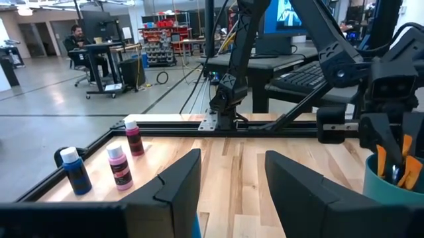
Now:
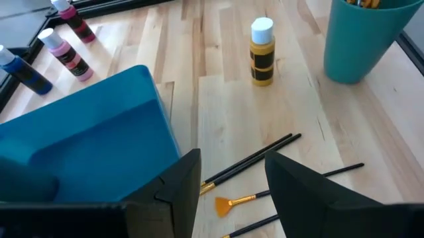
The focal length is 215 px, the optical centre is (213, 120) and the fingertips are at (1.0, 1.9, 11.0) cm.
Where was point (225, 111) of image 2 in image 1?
out of view
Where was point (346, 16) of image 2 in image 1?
[381, 190]
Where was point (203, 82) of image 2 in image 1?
[239, 221]
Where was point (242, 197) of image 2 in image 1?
out of view
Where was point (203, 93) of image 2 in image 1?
[237, 233]
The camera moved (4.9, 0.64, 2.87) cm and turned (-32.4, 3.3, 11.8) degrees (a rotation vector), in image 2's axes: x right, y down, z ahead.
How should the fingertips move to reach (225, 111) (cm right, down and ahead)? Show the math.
Match in image 1: out of view, so can't triangulate
Estimated depth ~ 32.3 cm
Right of the camera = (x - centre x) * depth / focal length = (225 - 213) * 32.3 / 215 = 1.8 cm
Down from the camera = (y - centre y) * depth / focal length = (111 - 120) * 32.3 / 215 = -1.4 cm
Offset = (right, down, depth) - fingertips = (1.8, -1.4, 32.3) - (1.0, 1.9, 11.0) = (0.8, -3.3, 21.3) cm
Would the fingertips close on that exact spot? no
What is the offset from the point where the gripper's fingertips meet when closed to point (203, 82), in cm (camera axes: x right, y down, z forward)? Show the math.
Match in image 1: (239, 221)
Lens distortion: small
With the camera's turn undone = (239, 221) rotated by (32.4, -3.3, -11.8) degrees = (231, 88)
Disparity in x = 231 - 203 = 28 px
Pixels from centre = 231 - 213 = 18 px
Depth = (focal length * move right - pixels from centre * move ahead) / disparity = (215 * 4.9 - 18 * 2.87) / 28 = (1053.5 - 51.66) / 28 = 1001.84 / 28 = 35.8 cm
Right of the camera = (x - centre x) * depth / focal length = (203 - 213) * 35.8 / 215 = -1.7 cm
Down from the camera = (y - centre y) * depth / focal length = (82 - 120) * 35.8 / 215 = -6.3 cm
Offset = (right, down, depth) - fingertips = (-1.7, -6.3, 35.8) - (1.0, 1.9, 11.0) = (-2.7, -8.2, 24.8) cm
Would the fingertips close on that exact spot? no
